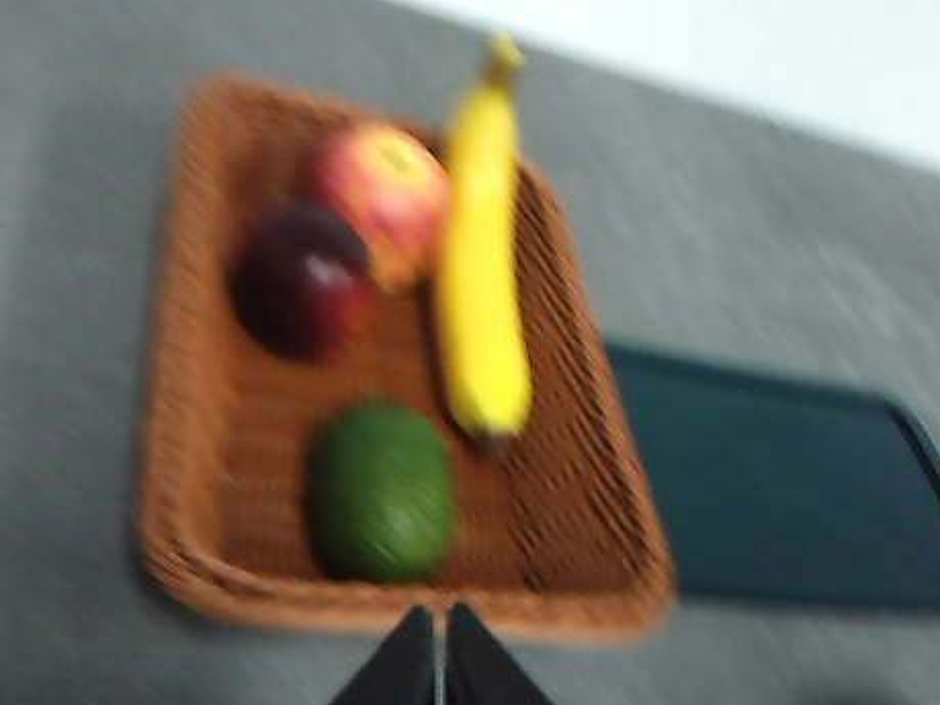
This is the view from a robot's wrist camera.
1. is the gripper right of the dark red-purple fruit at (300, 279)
yes
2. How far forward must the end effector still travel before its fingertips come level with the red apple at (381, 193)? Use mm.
Roughly 322 mm ahead of the tips.
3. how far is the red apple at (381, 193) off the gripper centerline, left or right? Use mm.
Just about 28 mm left.
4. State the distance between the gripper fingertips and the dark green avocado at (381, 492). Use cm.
The dark green avocado at (381, 492) is 20.8 cm away.
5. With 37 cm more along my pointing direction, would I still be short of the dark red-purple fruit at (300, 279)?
no
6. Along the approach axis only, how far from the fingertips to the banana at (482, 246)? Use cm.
It's 34.4 cm.
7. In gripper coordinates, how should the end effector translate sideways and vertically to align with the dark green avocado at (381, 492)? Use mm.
The alignment correction needed for the dark green avocado at (381, 492) in the gripper's frame is 22 mm left and 72 mm down.
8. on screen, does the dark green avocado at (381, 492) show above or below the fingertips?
In the photo, the dark green avocado at (381, 492) is above the fingertips.
